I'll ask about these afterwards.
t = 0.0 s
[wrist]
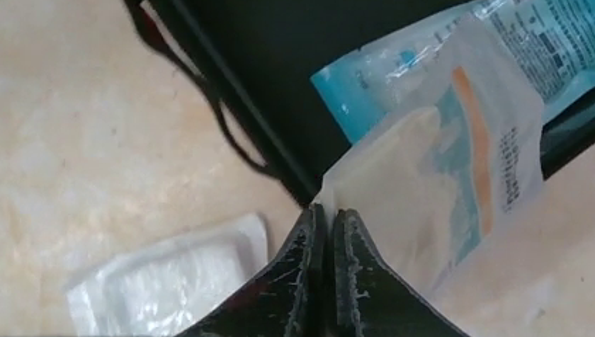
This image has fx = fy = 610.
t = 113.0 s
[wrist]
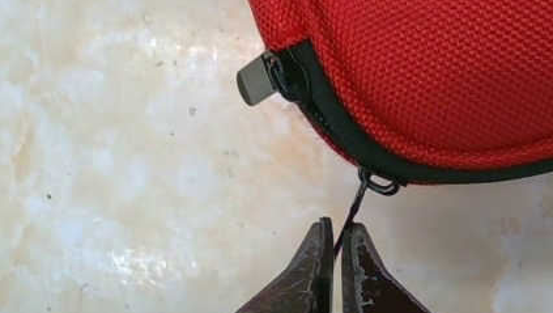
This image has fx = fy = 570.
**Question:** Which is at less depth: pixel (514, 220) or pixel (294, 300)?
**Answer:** pixel (294, 300)

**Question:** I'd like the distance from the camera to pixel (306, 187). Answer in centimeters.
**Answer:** 22.6 cm

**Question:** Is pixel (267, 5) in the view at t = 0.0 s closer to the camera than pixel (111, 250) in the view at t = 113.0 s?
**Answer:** no

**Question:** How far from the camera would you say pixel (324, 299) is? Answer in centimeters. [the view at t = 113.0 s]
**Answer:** 9.4 cm

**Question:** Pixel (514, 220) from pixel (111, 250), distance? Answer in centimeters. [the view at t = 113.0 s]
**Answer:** 16.4 cm

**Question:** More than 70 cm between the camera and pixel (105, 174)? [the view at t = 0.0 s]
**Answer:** no

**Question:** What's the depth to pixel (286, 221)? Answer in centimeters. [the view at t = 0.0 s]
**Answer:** 33.7 cm

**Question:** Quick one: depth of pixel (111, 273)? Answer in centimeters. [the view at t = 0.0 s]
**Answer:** 33.9 cm

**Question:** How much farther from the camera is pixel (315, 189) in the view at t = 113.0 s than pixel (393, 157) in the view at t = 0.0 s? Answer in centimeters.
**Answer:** 7.7 cm

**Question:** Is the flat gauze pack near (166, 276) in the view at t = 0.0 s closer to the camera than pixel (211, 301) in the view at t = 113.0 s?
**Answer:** no

